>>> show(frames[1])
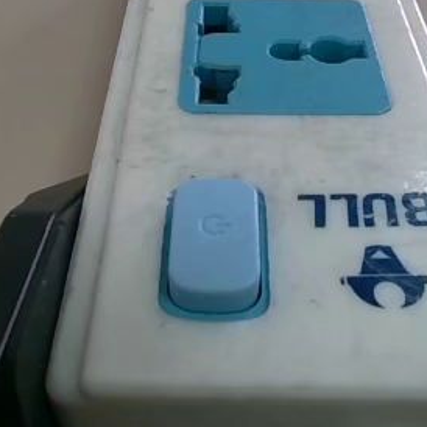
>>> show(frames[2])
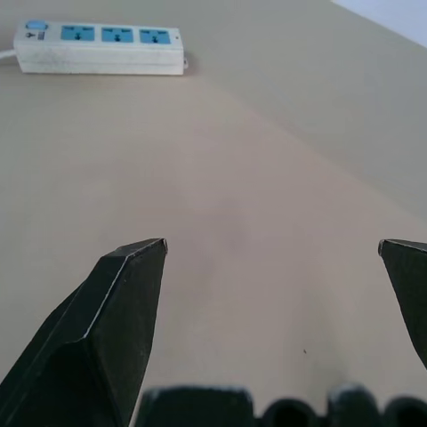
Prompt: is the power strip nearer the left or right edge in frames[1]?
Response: right

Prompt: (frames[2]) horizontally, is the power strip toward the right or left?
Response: left

